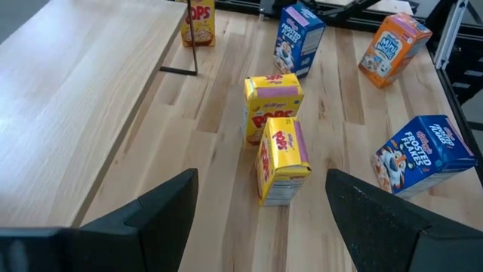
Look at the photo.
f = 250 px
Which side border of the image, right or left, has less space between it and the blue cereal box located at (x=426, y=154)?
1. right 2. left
1
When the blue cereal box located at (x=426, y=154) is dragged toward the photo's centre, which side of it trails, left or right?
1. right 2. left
1
